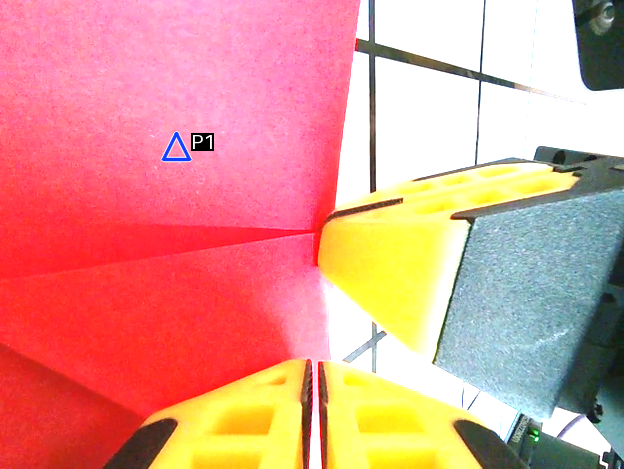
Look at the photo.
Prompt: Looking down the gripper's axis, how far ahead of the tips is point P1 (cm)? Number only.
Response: 0.6

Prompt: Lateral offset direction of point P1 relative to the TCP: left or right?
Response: left

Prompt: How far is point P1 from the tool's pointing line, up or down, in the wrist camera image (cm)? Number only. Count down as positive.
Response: -5.5

